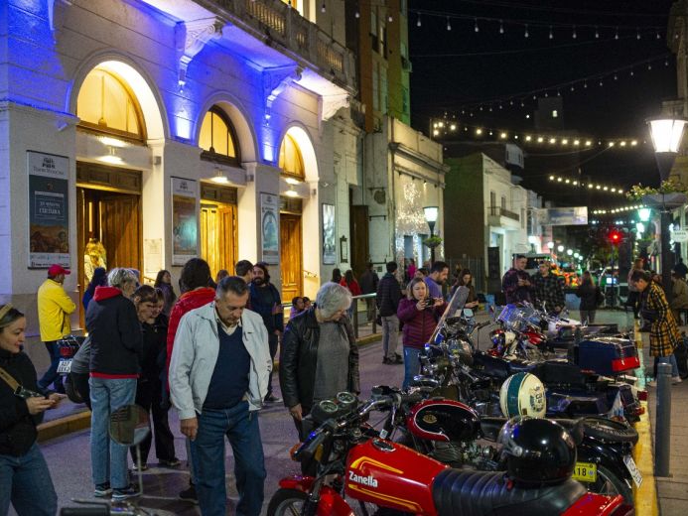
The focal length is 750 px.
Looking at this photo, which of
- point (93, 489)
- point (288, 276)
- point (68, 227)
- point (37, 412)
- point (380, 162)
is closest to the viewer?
point (37, 412)

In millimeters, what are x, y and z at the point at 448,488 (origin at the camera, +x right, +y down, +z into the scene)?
(519, 1148, 3713)

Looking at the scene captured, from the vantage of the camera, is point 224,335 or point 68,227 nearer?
point 224,335

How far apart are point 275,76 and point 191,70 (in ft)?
11.0

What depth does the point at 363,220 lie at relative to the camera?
27164 millimetres

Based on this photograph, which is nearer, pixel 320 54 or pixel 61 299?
pixel 61 299

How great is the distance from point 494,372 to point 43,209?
25.4ft

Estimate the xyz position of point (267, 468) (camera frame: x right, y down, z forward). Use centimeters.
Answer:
(-74, 205, 728)

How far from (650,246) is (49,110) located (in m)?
42.0

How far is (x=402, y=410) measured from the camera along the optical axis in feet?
17.7

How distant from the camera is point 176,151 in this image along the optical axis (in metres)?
15.3

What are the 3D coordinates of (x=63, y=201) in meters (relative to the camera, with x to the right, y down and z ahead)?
(-4.54, -0.91, 12.15)

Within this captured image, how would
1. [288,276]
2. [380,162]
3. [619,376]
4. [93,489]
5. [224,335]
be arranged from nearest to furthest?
[224,335] → [93,489] → [619,376] → [288,276] → [380,162]

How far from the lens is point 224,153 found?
18.0m

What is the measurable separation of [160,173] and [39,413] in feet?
36.6

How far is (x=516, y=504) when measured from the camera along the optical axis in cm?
339

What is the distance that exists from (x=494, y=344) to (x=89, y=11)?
29.6 ft

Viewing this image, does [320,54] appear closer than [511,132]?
Yes

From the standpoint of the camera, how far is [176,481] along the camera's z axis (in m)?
6.95

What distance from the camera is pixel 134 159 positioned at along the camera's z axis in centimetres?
1443

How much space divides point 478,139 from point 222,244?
1707 inches

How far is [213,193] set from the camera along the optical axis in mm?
17611

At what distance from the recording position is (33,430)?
4274 mm
